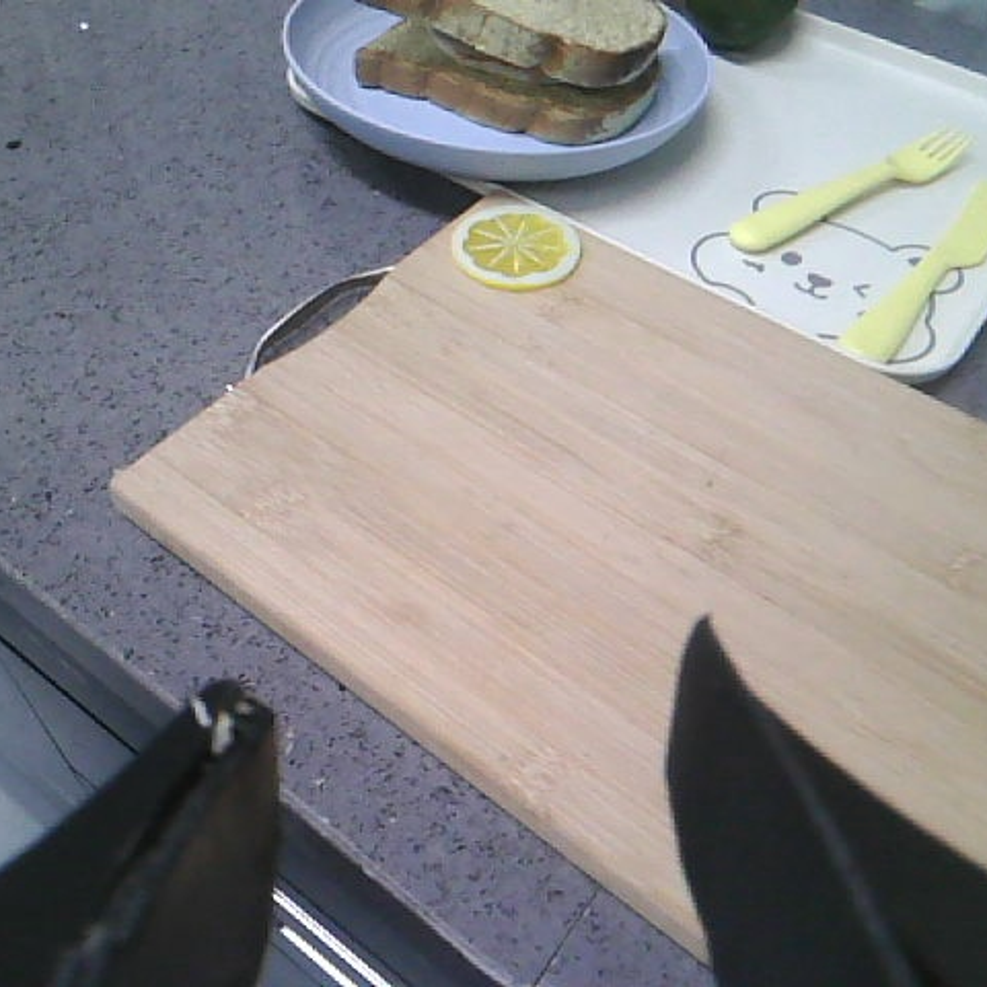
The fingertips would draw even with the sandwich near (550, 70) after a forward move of seventeen inches.
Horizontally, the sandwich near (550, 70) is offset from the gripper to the right.
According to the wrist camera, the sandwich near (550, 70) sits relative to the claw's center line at three inches up.
